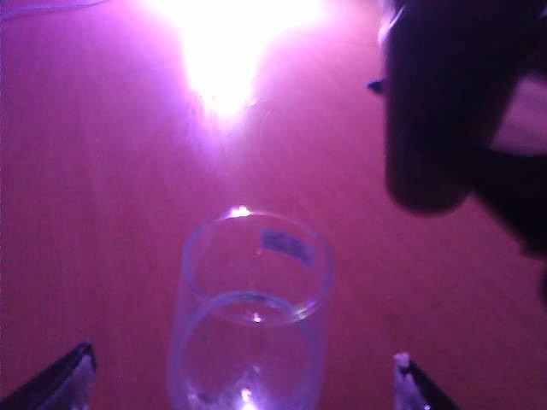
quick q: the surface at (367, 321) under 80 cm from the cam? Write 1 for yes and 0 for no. 1
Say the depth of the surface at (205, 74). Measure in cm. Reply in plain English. About 78.8 cm.
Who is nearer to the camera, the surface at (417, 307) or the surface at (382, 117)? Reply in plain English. The surface at (417, 307) is closest.
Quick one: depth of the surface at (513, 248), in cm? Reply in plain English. It's about 48.7 cm away.
